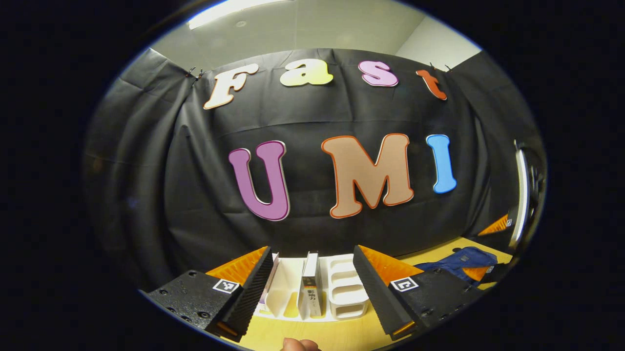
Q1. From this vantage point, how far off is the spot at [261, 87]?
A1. 59.8 centimeters

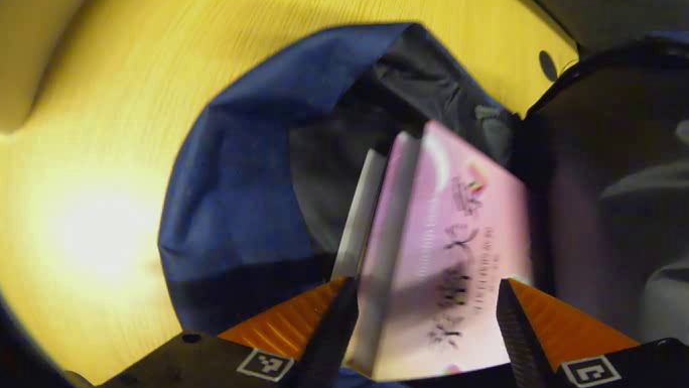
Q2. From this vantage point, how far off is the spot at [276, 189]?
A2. 18.5 centimeters

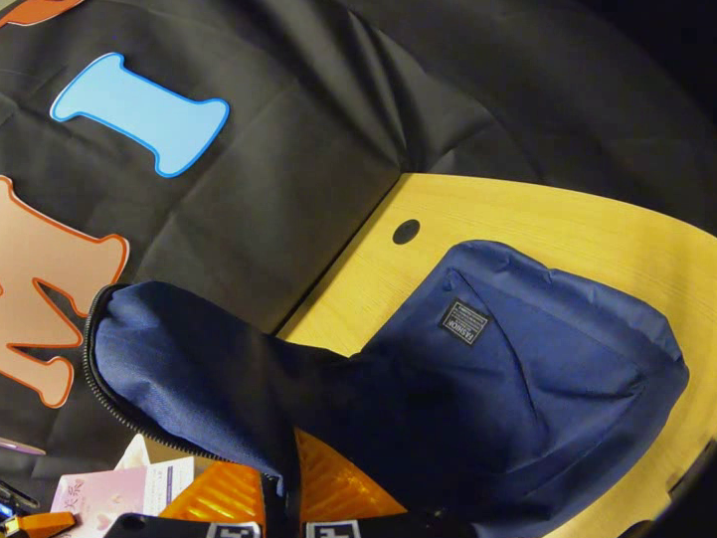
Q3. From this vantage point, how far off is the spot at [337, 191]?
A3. 43.5 centimeters

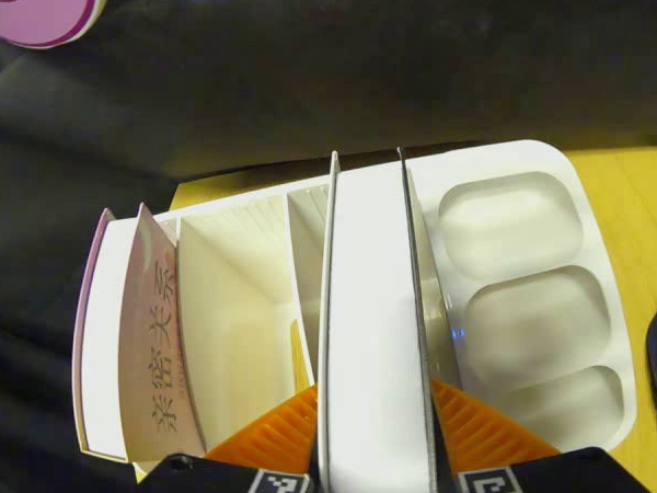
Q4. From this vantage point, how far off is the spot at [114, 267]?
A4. 16.5 centimeters

